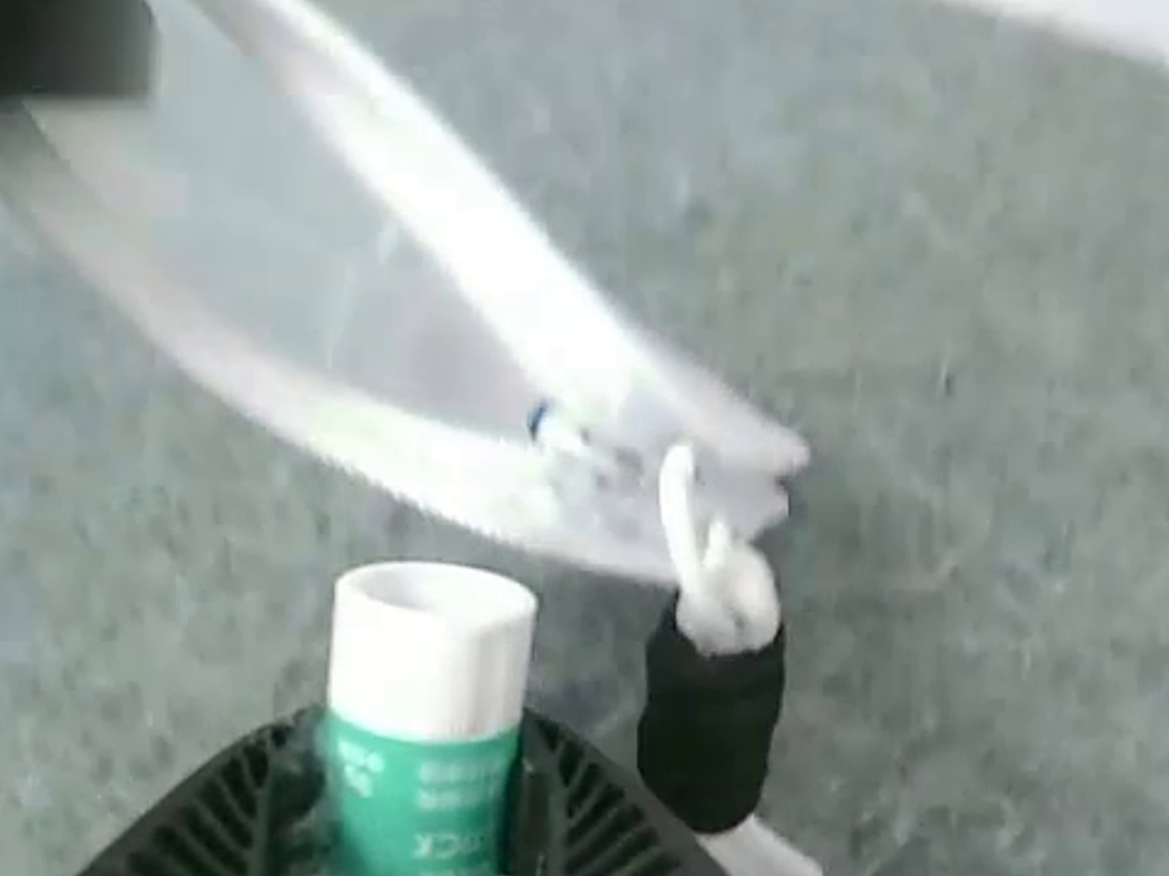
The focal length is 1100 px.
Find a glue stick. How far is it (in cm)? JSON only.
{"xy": [430, 638], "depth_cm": 11.3}
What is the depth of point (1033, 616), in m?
0.28
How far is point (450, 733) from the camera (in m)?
0.12
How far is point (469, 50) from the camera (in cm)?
44.7
